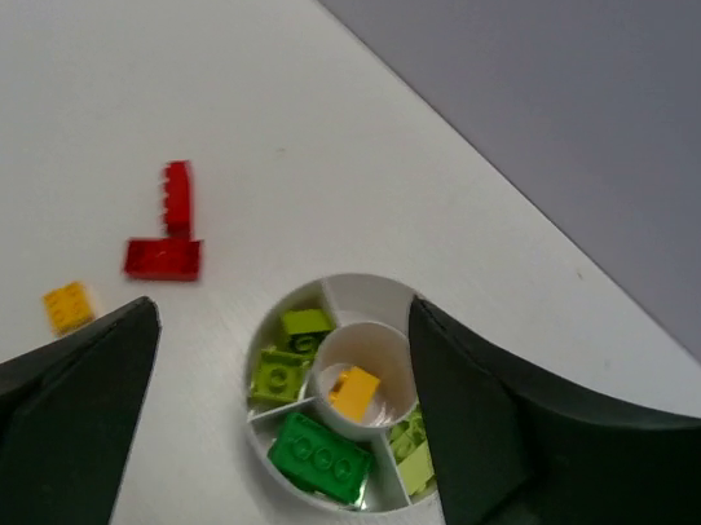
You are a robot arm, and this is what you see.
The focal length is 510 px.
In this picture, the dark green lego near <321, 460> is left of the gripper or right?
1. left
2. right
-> 2.
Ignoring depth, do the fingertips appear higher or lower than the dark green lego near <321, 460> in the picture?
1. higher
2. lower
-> 1.
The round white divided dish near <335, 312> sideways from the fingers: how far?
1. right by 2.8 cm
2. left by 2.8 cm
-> 1.
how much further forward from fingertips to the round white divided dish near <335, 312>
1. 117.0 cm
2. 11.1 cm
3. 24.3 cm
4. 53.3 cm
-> 2.
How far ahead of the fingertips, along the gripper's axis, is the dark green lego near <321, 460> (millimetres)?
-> 15 mm
